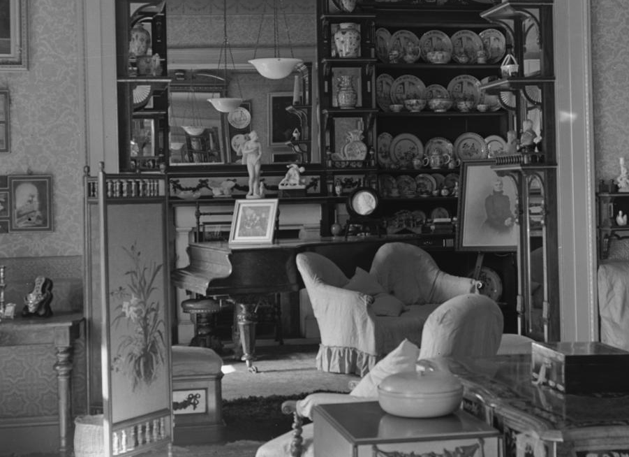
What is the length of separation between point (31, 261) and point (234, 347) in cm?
410

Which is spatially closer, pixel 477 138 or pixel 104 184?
pixel 104 184

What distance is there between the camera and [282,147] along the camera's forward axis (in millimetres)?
11433

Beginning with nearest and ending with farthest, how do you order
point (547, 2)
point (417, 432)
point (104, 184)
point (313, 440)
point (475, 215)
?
1. point (417, 432)
2. point (313, 440)
3. point (104, 184)
4. point (547, 2)
5. point (475, 215)

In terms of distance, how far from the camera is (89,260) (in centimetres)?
693

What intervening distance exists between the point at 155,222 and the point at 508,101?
219 inches

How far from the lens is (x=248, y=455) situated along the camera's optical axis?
700cm

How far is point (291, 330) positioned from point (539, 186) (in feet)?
14.1

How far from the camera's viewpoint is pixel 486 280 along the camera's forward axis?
11322 mm

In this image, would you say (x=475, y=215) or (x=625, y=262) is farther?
(x=475, y=215)

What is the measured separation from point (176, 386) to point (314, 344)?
13.8 feet

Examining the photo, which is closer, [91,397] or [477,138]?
[91,397]

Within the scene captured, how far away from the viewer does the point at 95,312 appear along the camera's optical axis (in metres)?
7.14

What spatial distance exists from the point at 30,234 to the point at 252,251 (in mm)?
1795

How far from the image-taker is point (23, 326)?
6726mm

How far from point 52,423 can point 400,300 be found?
343 centimetres

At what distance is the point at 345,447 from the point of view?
12.2ft

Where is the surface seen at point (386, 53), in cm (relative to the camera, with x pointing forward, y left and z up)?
(1161, -77, 188)

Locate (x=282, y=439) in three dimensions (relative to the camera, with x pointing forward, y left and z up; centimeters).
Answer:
(557, 16, -107)

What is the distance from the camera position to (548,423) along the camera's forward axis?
3.40 meters

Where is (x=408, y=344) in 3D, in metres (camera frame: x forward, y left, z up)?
(5.18, -0.45, -0.55)

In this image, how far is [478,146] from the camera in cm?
1182

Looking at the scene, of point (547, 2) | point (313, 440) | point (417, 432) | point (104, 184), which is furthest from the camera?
point (547, 2)
